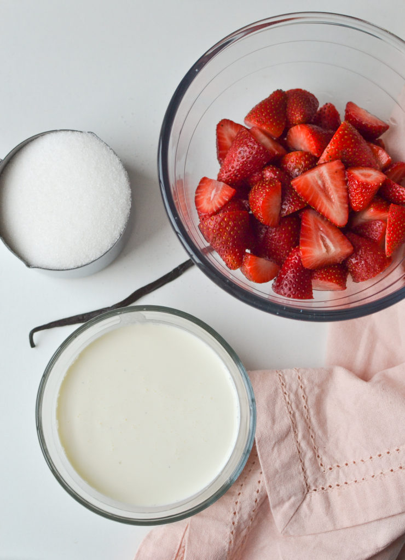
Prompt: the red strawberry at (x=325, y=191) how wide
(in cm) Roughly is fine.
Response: 3 centimeters

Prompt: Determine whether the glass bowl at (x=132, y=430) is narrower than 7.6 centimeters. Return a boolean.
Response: false

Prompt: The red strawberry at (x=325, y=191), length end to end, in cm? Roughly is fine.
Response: 4 centimeters

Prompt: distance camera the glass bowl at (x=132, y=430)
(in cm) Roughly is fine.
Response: 52 centimeters

